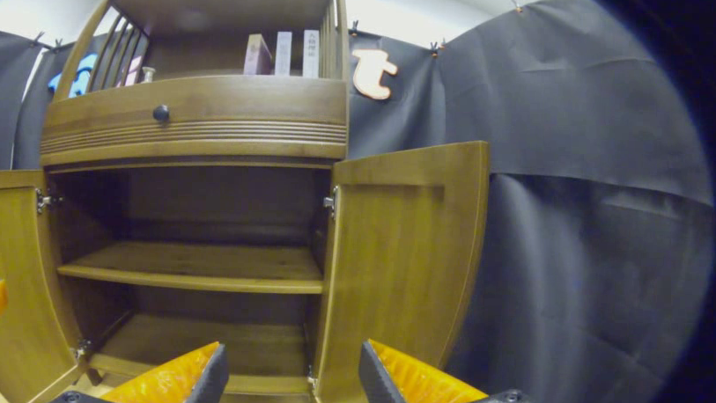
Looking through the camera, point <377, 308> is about 0.268 metres away.
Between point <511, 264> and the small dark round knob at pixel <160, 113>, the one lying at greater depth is point <511, 264>.
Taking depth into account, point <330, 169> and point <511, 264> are 0.677 metres apart.
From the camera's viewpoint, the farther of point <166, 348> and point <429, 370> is point <166, 348>.
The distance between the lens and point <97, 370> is 0.328 metres.
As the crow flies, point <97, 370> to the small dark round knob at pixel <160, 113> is 0.701 metres.
